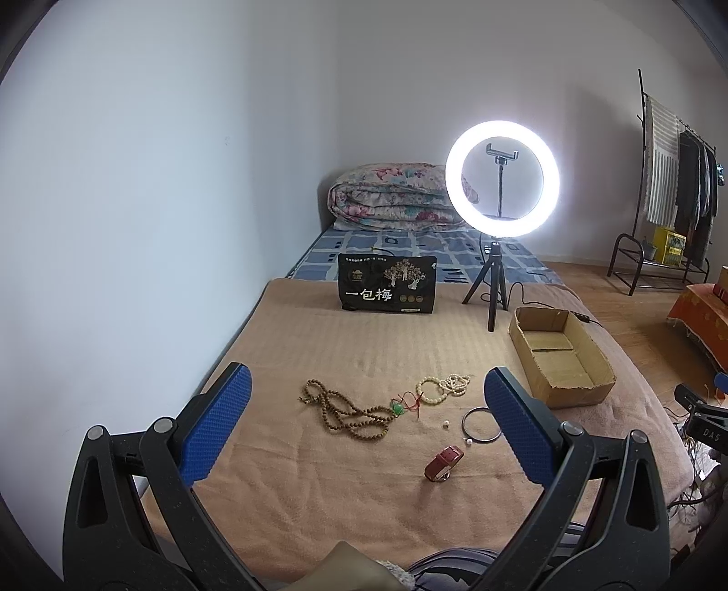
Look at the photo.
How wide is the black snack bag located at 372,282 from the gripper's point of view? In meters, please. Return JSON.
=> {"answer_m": 0.137}
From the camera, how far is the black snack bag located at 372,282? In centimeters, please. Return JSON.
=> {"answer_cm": 67.4}
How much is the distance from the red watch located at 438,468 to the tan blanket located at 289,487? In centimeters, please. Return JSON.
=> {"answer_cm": 20.0}
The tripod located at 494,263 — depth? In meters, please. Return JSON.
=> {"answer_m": 0.609}
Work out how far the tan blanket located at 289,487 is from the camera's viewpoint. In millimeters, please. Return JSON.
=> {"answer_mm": 300}
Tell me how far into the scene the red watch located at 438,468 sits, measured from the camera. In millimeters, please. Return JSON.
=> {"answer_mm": 290}
